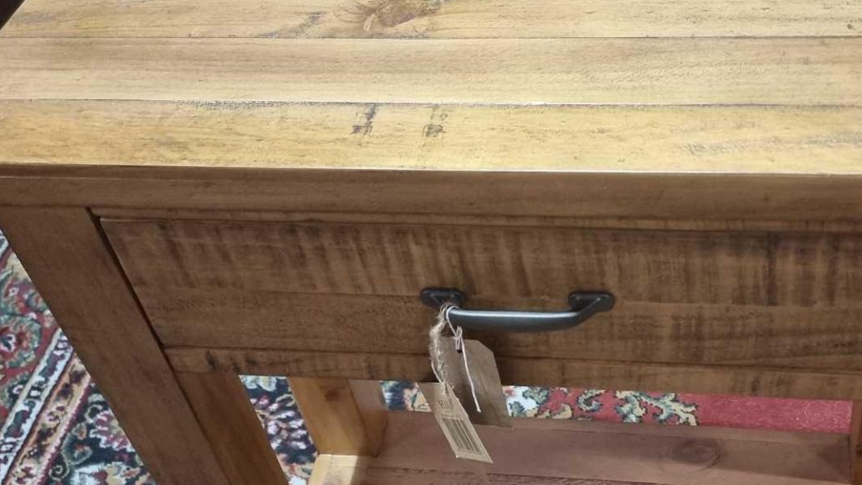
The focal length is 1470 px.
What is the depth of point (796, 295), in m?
0.938
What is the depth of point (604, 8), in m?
1.004
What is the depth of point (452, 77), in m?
0.952
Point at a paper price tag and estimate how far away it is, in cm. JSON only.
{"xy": [462, 388], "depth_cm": 102.4}
